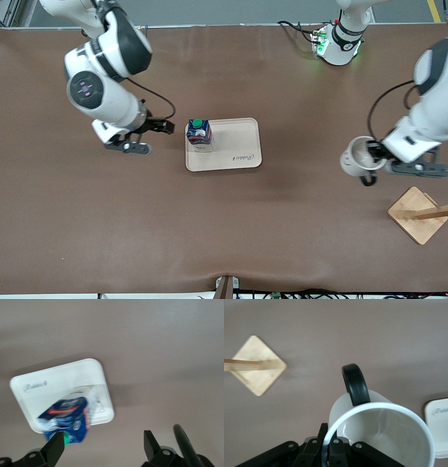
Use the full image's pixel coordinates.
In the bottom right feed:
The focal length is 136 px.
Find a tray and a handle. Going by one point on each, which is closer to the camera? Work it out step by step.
Tray: at (437, 418), depth ≈ 48.3 cm
Handle: at (355, 383), depth ≈ 11.7 cm
Compare the depths: 11.7 < 48.3
Answer: handle
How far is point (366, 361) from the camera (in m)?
0.475
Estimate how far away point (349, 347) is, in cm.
47.2
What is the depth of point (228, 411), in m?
0.517
